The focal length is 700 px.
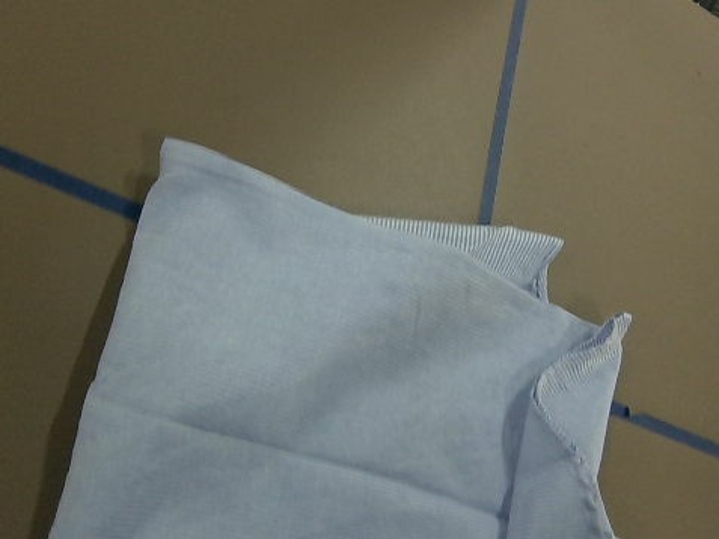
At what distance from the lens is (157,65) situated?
0.393m

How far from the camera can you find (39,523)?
0.296 m

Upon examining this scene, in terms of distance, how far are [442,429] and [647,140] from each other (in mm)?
312

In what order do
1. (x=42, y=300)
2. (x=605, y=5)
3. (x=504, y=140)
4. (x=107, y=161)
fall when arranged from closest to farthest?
(x=42, y=300) → (x=107, y=161) → (x=504, y=140) → (x=605, y=5)

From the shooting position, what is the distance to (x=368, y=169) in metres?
0.431

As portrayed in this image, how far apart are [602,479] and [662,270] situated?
0.172 m

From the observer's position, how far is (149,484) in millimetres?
316

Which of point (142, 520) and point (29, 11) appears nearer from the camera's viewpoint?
point (142, 520)

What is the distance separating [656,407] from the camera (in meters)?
0.472

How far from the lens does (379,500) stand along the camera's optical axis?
0.358 meters

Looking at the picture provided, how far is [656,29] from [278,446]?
1.621 ft

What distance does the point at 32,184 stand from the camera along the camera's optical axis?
0.342 metres

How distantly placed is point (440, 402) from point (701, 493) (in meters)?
0.208

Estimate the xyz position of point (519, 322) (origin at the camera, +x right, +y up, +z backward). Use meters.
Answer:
(0.098, -0.033, -0.430)

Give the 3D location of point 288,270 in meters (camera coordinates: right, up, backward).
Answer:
(-0.038, 0.000, -0.377)

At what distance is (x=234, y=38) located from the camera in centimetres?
42.0

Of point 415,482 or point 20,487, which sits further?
point 415,482

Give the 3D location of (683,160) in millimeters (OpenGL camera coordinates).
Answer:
(261, 88, -571)

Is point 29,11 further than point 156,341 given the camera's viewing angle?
Yes

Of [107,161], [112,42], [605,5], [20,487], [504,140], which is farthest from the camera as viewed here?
[605,5]

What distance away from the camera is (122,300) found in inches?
13.27

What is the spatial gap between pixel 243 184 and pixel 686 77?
1.409 ft

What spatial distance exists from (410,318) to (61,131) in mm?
211
